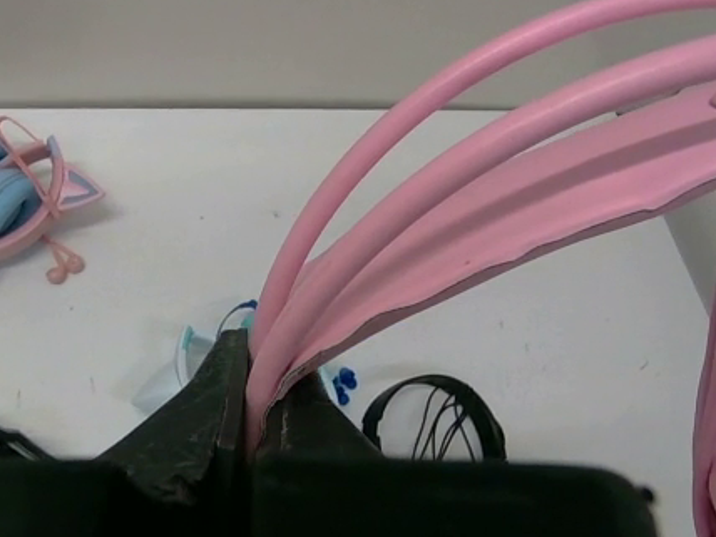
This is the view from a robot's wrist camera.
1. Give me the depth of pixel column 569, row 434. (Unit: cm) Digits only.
71.5
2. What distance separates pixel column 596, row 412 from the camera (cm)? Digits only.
73.7
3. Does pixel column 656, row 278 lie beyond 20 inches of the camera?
yep
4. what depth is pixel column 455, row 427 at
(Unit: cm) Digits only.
67.4
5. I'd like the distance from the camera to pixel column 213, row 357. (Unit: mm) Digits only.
125
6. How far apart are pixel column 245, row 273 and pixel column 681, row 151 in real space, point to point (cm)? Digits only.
60.6
